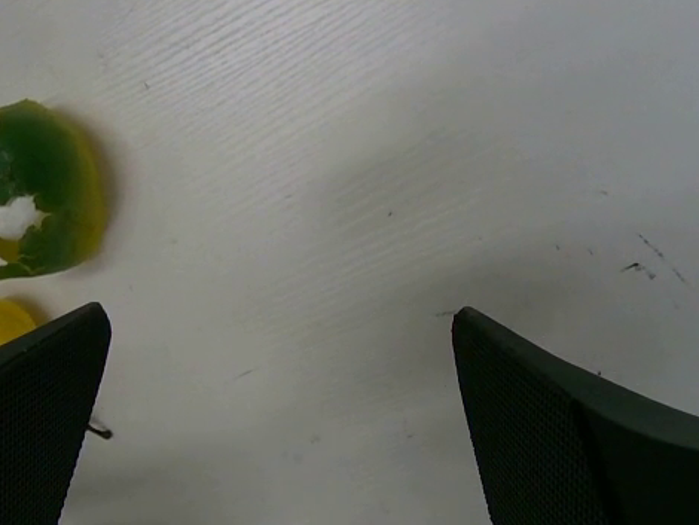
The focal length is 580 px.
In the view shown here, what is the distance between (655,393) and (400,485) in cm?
13.5

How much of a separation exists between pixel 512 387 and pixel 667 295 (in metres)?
0.204

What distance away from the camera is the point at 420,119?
0.891ft

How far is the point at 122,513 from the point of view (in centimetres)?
34.5

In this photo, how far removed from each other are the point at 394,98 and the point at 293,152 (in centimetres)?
5.4

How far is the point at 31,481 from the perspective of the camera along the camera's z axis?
10.5 centimetres

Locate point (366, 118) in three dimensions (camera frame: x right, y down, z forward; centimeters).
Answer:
(0.8, -6.8, 27.4)

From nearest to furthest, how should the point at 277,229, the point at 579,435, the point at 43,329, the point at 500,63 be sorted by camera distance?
the point at 579,435, the point at 43,329, the point at 500,63, the point at 277,229

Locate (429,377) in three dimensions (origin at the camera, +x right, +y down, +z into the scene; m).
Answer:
(0.040, 0.058, 0.301)

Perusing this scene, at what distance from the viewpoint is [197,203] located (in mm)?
293

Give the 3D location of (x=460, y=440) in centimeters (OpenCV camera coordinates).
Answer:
(5.7, 9.2, 30.7)

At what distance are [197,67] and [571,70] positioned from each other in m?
0.172

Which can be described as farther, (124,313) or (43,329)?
(124,313)

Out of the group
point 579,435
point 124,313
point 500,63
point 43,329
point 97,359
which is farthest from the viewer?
point 124,313

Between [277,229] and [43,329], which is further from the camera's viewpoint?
[277,229]

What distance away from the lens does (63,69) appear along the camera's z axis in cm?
28.4

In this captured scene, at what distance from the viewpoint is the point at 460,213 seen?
0.280m

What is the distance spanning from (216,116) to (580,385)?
0.755 feet

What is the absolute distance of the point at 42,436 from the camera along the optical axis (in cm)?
10.8

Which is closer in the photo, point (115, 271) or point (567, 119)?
point (567, 119)

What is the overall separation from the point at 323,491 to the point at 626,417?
0.269m

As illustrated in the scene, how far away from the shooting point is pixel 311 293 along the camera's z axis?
0.298m

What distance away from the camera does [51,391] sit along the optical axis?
0.369 ft
